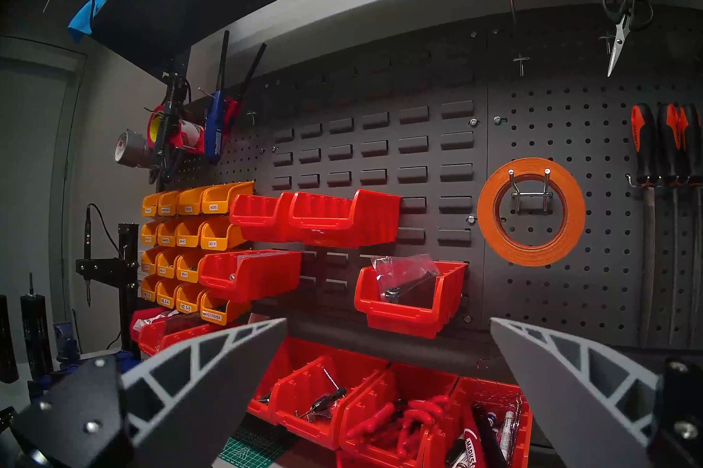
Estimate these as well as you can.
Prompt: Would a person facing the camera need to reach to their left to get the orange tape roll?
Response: yes

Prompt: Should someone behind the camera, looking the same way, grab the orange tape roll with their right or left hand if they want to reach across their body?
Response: left

